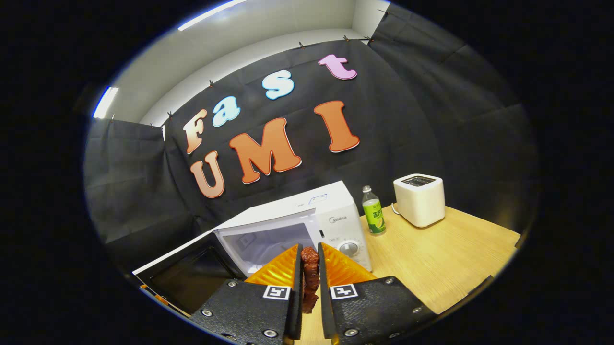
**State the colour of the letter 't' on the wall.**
The letter 't' is pinkish purple.

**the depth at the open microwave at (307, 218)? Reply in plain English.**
About 29.9 cm.

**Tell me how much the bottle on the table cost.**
The photo doesn't show what the bottle cost, so I can't tell.

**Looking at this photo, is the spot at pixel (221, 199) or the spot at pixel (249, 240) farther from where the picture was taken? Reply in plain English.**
The spot at pixel (221, 199) is the farther one.

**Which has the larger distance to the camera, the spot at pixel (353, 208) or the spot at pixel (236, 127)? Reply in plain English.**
The spot at pixel (236, 127) is more distant.

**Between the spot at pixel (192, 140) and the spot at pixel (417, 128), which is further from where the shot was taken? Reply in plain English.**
The more distant is the spot at pixel (192, 140).

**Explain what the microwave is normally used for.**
A microwave is normally used for heating or cooking food.

